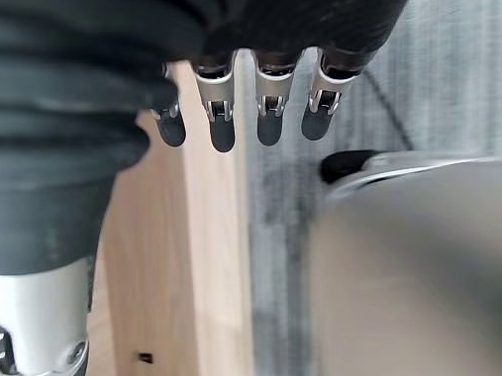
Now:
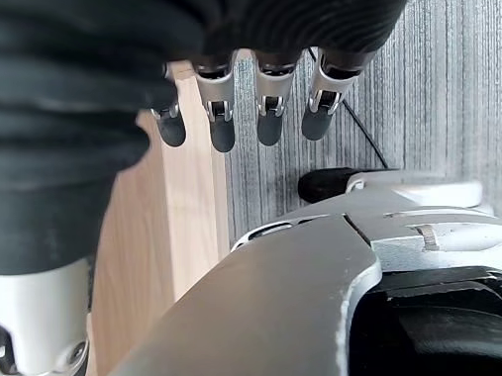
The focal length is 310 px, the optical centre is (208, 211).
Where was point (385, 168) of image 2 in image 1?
[411, 152]
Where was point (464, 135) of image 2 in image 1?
[493, 118]
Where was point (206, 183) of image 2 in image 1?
[227, 166]
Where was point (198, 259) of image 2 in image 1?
[217, 242]
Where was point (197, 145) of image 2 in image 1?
hidden
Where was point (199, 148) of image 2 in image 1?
hidden
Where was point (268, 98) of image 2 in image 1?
on the gripper
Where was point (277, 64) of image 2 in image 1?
on the gripper
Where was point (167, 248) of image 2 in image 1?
[186, 231]
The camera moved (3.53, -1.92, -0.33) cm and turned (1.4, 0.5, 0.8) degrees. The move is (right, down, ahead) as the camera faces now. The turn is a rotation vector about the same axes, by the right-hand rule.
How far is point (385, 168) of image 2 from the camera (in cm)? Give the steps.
In image 1: (411, 152)
Lens distortion: small
Corrected for the turn = (411, 152) rotated by (-1.4, -0.5, -0.8) degrees = (405, 157)
Shift in x = 405 - 385 = 20 px
Pixels from centre = 405 - 208 = 197 px
Depth = (focal length × move right - pixels from centre × move ahead) / shift = (310 × 3.53 - 197 × (-0.33)) / 20 = (1094.3 - (-65.01)) / 20 = 1159.31 / 20 = 58.0 cm
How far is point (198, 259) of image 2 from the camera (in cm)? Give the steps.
In image 1: (217, 242)
Lens distortion: small
Corrected for the turn = (217, 242) rotated by (-1.4, -0.5, -0.8) degrees = (215, 250)
Shift in x = 215 - 198 = 17 px
Pixels from centre = 215 - 208 = 7 px
Depth = (focal length × move right - pixels from centre × move ahead) / shift = (310 × 3.53 - 7 × (-0.33)) / 17 = (1094.3 - (-2.31)) / 17 = 1096.61 / 17 = 64.5 cm
